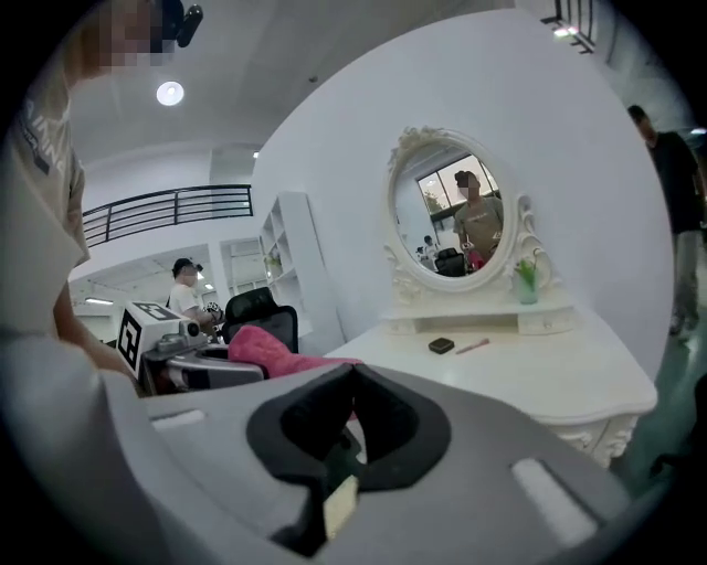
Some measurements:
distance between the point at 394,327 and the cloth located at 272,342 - 66.5 centimetres
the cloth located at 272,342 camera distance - 16.6 centimetres
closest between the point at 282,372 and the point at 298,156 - The point at 282,372
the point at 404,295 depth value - 81.4 centimetres
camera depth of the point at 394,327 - 75.2 centimetres
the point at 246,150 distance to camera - 316.9 centimetres
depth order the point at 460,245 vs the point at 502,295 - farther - The point at 460,245
